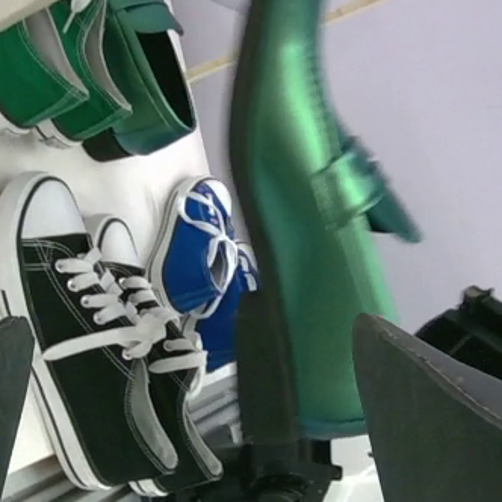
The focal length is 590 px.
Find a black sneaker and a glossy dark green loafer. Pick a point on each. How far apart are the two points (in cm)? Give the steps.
Black sneaker: pixel (109, 439), depth ≈ 44.0 cm
Glossy dark green loafer: pixel (318, 200), depth ≈ 28.7 cm
Gap in the image plane ≈ 20.4 cm
Depth gap = 44.0 - 28.7 = 15.3 cm
Straight-line distance = √(gap in the image plane² + depth gap²) = √(20.4² + 15.3²) = 25.5 cm
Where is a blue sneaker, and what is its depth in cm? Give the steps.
Position in the image: (194, 253)
Edges: (159, 233), (237, 259)
Size in pixels = √((237 - 159)² + (259 - 233)²) = 82 px
Real size ≈ 9.3 cm
Distance = focal length × real size / size in pixels = 590 × 9.3 / 82 = 66.9 cm
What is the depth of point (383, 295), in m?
0.295
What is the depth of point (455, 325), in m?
0.356
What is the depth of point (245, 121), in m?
0.287
